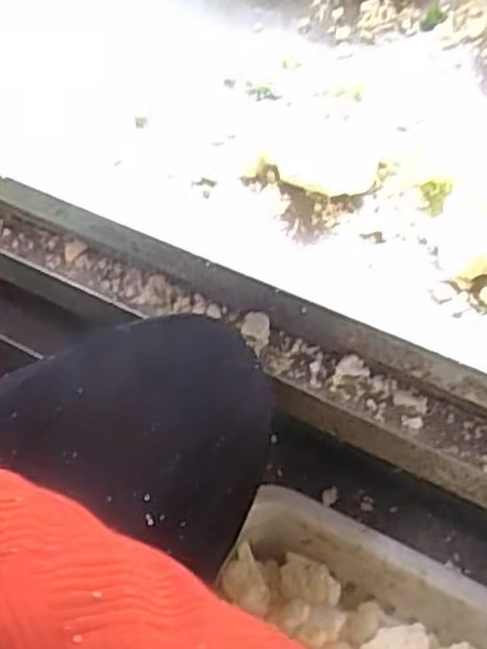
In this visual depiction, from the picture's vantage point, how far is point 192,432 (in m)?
0.401

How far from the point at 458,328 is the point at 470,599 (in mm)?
181

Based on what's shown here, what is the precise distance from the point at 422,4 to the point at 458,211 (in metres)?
0.282

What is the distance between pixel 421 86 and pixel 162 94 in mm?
224

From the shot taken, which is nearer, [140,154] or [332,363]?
[332,363]

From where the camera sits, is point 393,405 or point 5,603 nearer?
point 5,603

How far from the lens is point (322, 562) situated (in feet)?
1.918

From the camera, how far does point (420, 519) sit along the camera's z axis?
23.75 inches

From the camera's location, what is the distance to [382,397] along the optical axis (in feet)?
1.608

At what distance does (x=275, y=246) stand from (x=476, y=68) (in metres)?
0.292

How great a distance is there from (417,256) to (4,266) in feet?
0.977

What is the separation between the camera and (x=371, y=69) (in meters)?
0.735

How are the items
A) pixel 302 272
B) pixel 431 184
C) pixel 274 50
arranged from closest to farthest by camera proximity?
pixel 302 272, pixel 431 184, pixel 274 50

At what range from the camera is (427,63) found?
74.8 centimetres

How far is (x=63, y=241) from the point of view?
55.0 centimetres

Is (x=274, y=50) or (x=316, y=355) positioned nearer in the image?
(x=316, y=355)

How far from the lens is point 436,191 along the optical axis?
0.636 metres

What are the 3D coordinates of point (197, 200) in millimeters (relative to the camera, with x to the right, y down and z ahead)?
(-36, -93, 611)

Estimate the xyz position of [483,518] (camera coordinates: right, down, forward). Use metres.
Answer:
(0.180, 0.147, 0.603)

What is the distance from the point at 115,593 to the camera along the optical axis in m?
0.252

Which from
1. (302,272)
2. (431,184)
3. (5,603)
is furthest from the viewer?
(431,184)

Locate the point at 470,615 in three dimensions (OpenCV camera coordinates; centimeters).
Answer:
(15.2, 19.7, 53.4)

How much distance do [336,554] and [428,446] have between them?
14.2cm
